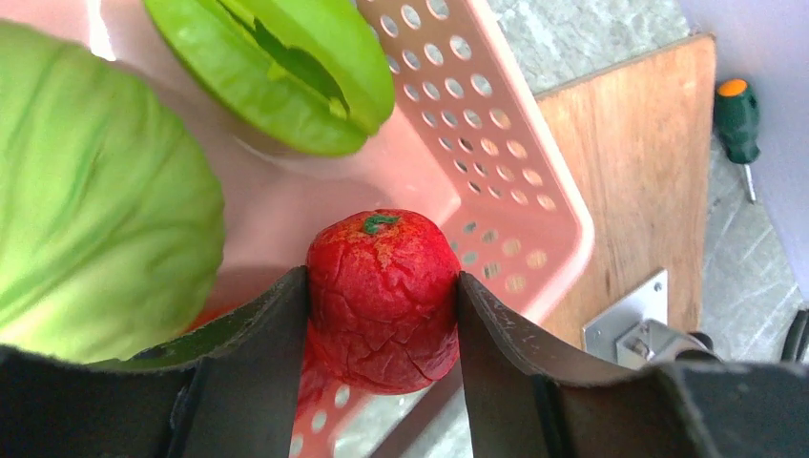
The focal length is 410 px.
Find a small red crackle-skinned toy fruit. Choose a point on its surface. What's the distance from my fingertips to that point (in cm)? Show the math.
Where the fingertips would meet: at (386, 280), depth ≈ 14.9 cm
Small red crackle-skinned toy fruit: at (383, 266), depth ≈ 12.6 cm
Ahead = object depth − fingertip depth = 12.6 − 14.9 = -2.3 cm
Right of the fingertips ≈ 0.0 cm
Down from the fingertips ≈ -0.7 cm
Straight-line distance = √(ahead² + right² + down²) = √((-2.3)² + 0.0² + (-0.7)²) = 2.4 cm
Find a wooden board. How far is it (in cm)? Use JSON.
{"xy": [628, 116], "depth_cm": 26.9}
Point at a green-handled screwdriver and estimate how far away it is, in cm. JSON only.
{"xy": [734, 104], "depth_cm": 31.3}
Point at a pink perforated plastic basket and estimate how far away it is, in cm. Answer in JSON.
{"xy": [462, 162], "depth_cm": 19.9}
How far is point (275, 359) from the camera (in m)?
0.101
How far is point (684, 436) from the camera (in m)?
0.035
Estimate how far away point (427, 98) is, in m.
0.175
